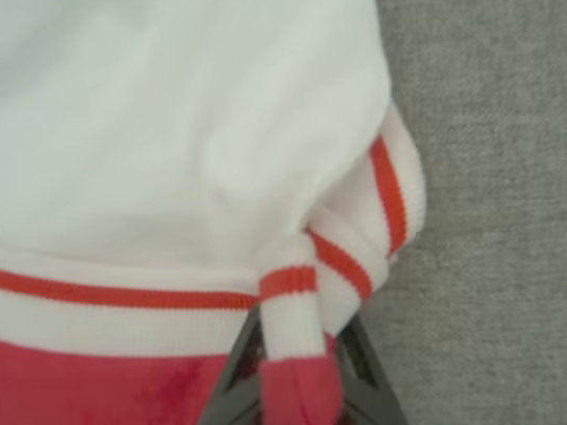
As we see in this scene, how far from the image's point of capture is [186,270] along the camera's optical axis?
104mm

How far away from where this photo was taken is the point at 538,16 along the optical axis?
0.111 metres

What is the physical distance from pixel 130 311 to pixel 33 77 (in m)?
0.058

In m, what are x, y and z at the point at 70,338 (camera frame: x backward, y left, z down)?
(-0.105, 0.044, 0.026)

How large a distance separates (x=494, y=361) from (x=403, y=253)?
27mm

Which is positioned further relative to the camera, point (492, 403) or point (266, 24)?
point (266, 24)

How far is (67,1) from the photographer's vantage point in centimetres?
12.3

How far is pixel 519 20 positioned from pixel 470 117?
2.3 centimetres

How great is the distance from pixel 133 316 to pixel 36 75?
59 millimetres

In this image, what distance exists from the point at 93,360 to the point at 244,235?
41mm

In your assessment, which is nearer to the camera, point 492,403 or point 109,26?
point 492,403

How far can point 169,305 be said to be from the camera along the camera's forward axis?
4.06 inches

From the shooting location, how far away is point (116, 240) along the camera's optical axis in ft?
0.347

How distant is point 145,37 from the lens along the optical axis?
0.380ft

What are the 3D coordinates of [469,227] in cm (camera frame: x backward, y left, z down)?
(-10.2, -3.6, 0.3)

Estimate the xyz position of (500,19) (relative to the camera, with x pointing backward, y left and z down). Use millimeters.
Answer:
(-112, -45, -40)

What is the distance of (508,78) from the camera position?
0.109m

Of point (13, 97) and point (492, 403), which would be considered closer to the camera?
point (492, 403)

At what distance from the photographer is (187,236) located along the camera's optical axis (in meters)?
0.103

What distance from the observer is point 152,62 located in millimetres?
114
